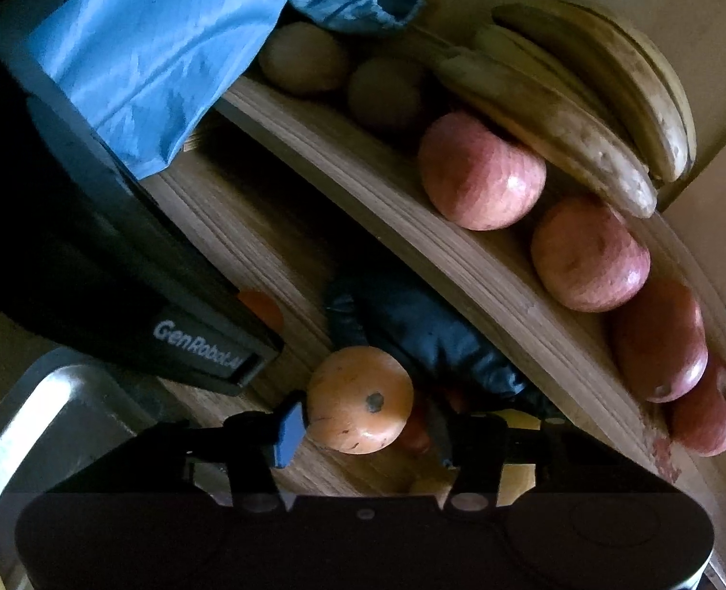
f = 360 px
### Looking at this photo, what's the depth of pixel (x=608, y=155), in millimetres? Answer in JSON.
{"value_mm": 113}

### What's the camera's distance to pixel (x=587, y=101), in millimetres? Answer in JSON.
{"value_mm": 126}

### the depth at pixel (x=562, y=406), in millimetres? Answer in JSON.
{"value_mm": 149}

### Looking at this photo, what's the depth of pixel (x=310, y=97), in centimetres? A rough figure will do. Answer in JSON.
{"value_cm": 21}

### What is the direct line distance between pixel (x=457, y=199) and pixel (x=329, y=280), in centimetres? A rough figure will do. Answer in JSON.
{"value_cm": 9}

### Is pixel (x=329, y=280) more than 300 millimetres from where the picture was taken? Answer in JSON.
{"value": false}

